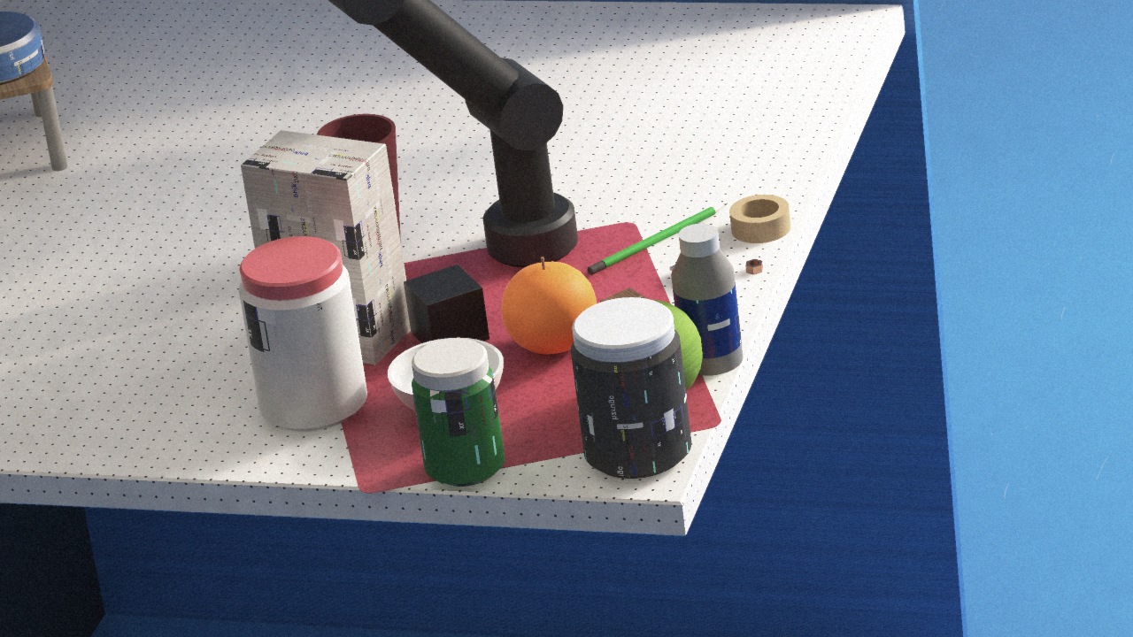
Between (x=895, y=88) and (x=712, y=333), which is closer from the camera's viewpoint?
(x=712, y=333)

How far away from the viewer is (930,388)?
3.83 metres

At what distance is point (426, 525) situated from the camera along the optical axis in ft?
13.35

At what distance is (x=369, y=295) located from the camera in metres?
3.15

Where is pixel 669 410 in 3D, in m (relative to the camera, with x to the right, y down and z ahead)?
(0.075, 0.067, 2.956)

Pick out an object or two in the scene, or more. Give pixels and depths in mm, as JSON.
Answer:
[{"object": "bottle", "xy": [708, 297], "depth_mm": 3065}]

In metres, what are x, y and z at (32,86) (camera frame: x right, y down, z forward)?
(-0.459, -0.200, 3.486)

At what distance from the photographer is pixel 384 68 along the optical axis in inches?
143.48

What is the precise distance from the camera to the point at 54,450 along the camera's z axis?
3111 mm

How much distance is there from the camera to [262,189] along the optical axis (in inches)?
123.42

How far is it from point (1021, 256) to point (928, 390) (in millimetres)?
881

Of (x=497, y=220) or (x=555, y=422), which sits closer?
(x=555, y=422)

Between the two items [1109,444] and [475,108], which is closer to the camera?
[475,108]

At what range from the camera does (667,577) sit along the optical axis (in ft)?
13.20

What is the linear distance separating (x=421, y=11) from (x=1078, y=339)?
5.040 ft

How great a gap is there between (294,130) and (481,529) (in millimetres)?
642

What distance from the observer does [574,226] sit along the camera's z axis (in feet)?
10.80

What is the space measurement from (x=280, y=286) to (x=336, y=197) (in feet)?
0.35
